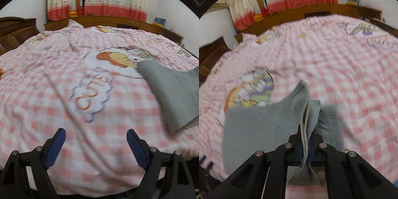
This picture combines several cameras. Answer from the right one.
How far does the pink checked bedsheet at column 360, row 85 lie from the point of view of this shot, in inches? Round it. It's about 8 in away.
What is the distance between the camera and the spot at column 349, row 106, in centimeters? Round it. I'd estimate 17 cm.
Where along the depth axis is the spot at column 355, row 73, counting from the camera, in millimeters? It's 224 mm away.
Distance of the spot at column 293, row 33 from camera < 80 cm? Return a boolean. true
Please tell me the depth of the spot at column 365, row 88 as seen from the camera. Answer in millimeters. Close to 191 mm.
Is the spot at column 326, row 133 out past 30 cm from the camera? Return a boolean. false
